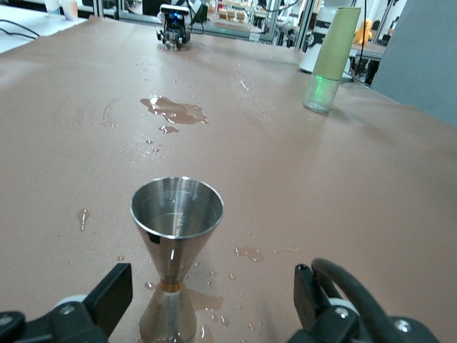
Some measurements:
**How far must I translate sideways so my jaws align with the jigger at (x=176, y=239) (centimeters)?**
1.4 centimeters left.

